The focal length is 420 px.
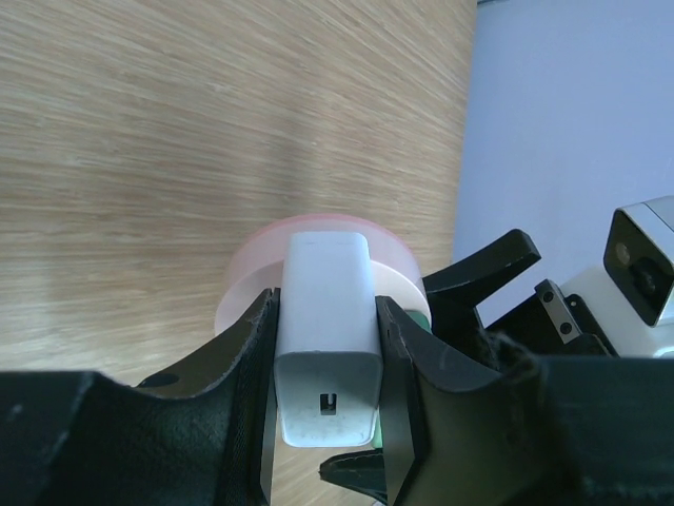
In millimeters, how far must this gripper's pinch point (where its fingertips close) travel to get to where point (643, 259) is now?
129

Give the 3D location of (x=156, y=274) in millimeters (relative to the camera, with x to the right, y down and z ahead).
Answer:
(-113, 12, 257)

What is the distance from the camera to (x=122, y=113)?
229 millimetres

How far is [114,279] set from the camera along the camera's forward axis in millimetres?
237

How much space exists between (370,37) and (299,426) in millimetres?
382

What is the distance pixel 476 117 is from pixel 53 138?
1.896ft

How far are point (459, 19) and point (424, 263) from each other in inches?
13.10

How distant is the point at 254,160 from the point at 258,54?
7.6 cm

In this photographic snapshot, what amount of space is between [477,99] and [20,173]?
60.4cm

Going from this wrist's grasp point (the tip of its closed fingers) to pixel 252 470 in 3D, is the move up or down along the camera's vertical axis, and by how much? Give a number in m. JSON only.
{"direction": "down", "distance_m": 0.029}

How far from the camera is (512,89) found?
604 mm

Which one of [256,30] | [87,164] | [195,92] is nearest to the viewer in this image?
[87,164]

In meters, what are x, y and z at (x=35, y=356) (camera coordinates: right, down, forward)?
(-0.155, 0.052, 0.210)

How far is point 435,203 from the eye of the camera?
56.1cm

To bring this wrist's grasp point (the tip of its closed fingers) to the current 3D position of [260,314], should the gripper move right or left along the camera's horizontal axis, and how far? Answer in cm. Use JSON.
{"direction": "left", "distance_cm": 1.9}

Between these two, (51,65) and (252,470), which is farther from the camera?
(51,65)

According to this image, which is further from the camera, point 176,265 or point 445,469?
point 176,265

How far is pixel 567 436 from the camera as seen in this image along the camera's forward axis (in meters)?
0.033

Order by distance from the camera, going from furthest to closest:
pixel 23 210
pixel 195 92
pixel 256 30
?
pixel 256 30
pixel 195 92
pixel 23 210

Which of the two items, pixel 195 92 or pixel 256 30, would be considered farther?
pixel 256 30

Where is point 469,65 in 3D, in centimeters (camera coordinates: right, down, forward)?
(19.1, -27.5, 59.8)

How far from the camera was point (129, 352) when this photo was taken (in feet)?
0.817

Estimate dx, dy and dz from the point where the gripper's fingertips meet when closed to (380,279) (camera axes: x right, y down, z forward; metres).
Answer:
(0.021, -0.008, 0.020)

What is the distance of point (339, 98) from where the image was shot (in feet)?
1.237

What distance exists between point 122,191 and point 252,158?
0.325 feet

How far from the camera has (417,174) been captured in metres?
0.513

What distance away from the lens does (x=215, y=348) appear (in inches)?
3.76
